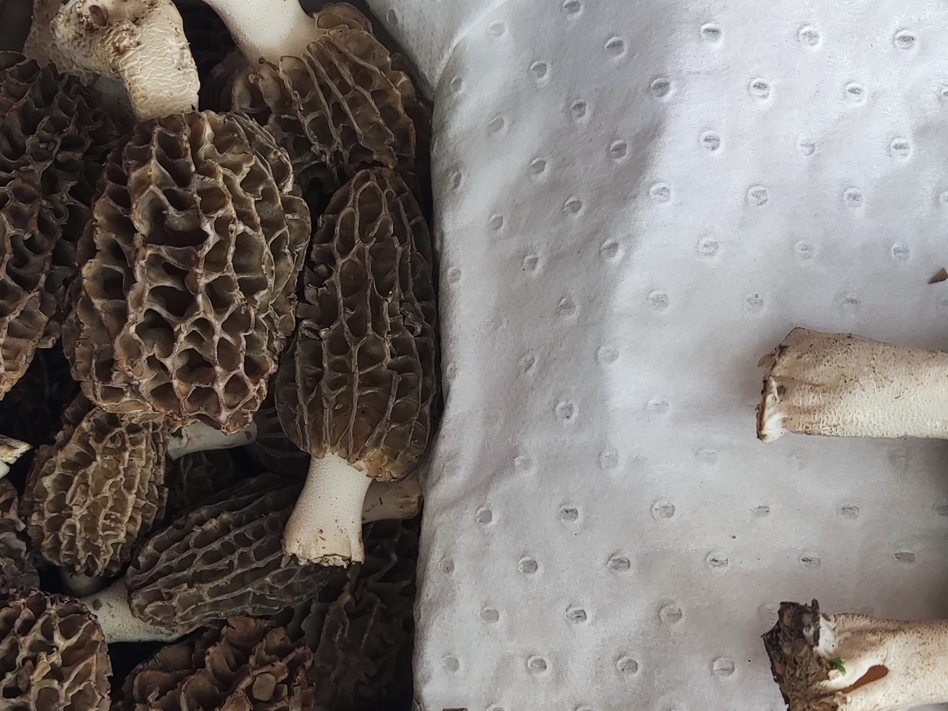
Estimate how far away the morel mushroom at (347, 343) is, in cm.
31.5
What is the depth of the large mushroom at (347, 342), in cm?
31.5
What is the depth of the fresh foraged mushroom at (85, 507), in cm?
33.0
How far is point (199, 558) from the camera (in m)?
0.34
